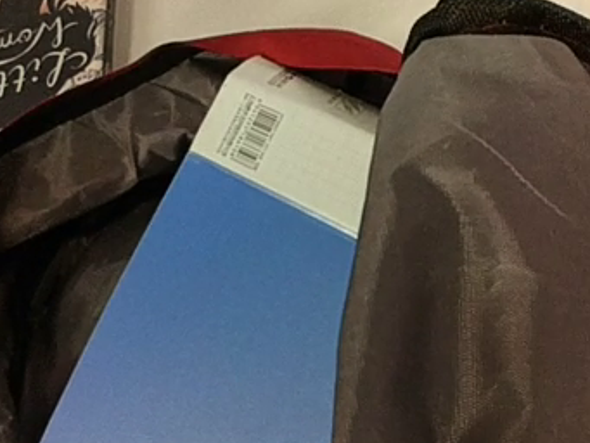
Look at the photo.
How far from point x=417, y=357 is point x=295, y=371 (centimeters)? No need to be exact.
approx. 9 centimeters

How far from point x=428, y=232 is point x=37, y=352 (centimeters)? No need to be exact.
approx. 22 centimeters

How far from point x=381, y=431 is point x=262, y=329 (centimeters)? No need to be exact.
approx. 11 centimeters

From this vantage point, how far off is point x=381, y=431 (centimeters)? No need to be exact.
approx. 11 centimeters

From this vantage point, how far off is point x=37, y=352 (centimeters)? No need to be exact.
approx. 28 centimeters

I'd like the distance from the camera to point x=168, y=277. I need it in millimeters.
approx. 230 millimeters

